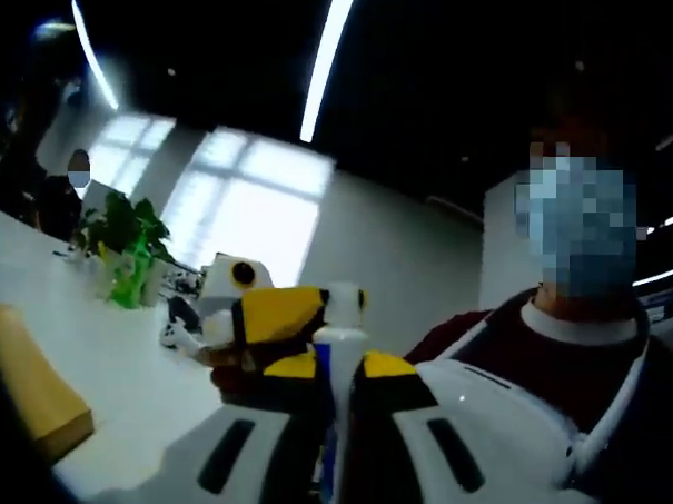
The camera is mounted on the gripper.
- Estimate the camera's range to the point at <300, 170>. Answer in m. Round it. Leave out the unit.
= 2.6
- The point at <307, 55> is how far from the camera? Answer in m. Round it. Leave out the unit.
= 1.6
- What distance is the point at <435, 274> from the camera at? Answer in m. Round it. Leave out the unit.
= 2.6
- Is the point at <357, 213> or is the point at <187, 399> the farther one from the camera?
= point at <357, 213>
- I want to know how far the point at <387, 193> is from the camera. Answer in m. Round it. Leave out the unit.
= 2.8
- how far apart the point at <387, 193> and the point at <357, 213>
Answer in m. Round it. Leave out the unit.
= 0.5
